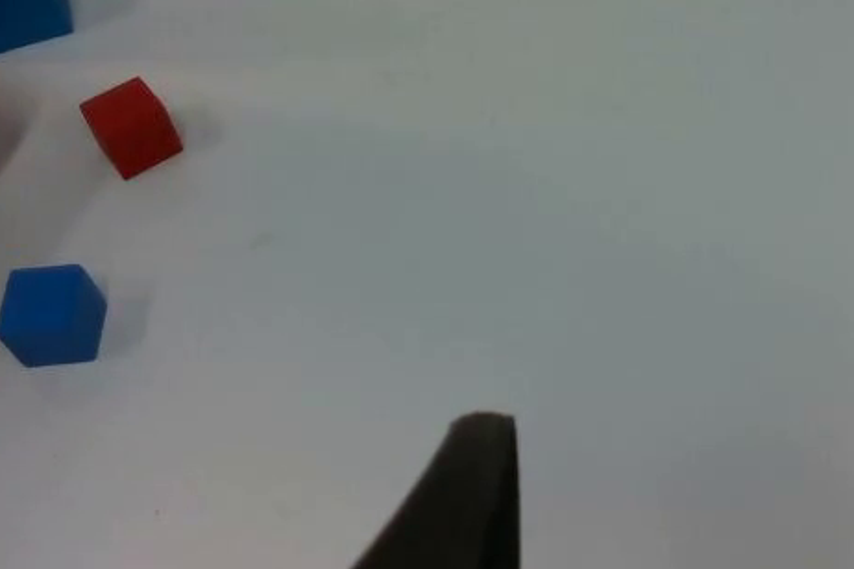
Input: Exceeds 13 millimeters in width: the red cube @ (130, 122)?
Output: Yes.
Input: Measure the red cube @ (130, 122) to the small blue block @ (52, 316), straight line. Use millimeters. Roughly is fine. Use a full sentence.
Output: The actual distance between the red cube @ (130, 122) and the small blue block @ (52, 316) is close to 102 millimeters.
Input: Depth reading at the red cube @ (130, 122)? Use millimeters. Roughly is fine. Use a full sentence.
Output: From the viewpoint of this photo, the red cube @ (130, 122) is 501 millimeters away.
